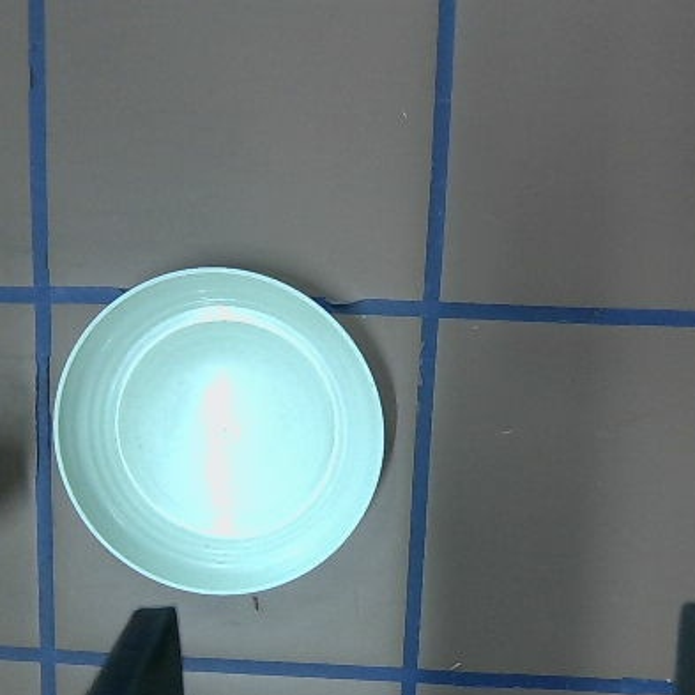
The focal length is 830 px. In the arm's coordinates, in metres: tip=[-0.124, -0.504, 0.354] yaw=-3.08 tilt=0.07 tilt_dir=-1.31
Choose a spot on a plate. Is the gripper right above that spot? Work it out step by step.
Plate: pixel (221, 425)
Spot straight below the gripper: (408, 406)
Error right in the image ≈ -0.116 m
Error up in the image ≈ -0.011 m
Image right, in the arm's axes = (cos(yaw), sin(yaw)) = (cos(-3.08), sin(-3.08)) = (-0.998, -0.062)
Image up, in the arm's axes = (-sin(yaw), cos(yaw)) = (0.062, -0.998)
Move = error right * image right + error up * image up = -0.116 * (-0.998, -0.062) + (-0.011) * (0.062, -0.998) = (0.115, 0.018) m
Goal = tip + move = (-0.124, -0.504) + (0.115, 0.018) = (-0.009, -0.486) m
Length of the move = sqrt(0.115^2 + 0.018^2) = 0.116 m
Lined up (within 0.02 m)? 0.116 >= 0.02, so no
